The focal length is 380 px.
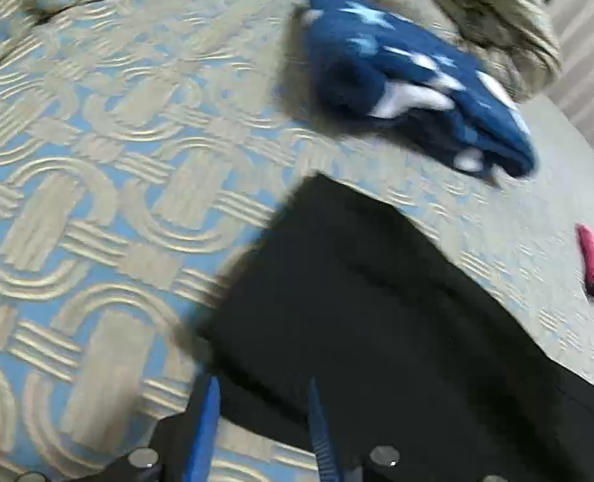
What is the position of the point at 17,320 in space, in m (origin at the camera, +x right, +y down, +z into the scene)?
(-0.112, 0.028, 0.119)

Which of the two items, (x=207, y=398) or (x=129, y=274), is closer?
(x=207, y=398)

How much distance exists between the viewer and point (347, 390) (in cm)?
16.9

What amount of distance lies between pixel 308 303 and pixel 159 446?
0.119 meters

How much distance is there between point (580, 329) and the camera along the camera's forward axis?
1.103 ft

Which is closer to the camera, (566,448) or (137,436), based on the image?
(137,436)

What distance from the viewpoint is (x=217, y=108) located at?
24.3cm

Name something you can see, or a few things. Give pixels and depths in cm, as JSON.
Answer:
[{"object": "patterned bedspread", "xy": [4, 199], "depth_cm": 14.1}]

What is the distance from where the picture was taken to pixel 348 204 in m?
0.241

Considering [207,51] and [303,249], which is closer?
[303,249]

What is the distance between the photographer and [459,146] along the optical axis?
32.4cm

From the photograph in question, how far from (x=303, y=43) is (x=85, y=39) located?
21.7 centimetres

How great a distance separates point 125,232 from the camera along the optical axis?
16.4 centimetres

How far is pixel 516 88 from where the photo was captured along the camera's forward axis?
0.577 m

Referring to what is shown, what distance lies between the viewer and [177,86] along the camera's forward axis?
239 millimetres

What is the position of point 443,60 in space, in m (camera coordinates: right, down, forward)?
(0.139, -0.174, 0.310)

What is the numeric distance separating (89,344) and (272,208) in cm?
12.3

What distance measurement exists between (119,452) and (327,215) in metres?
0.170
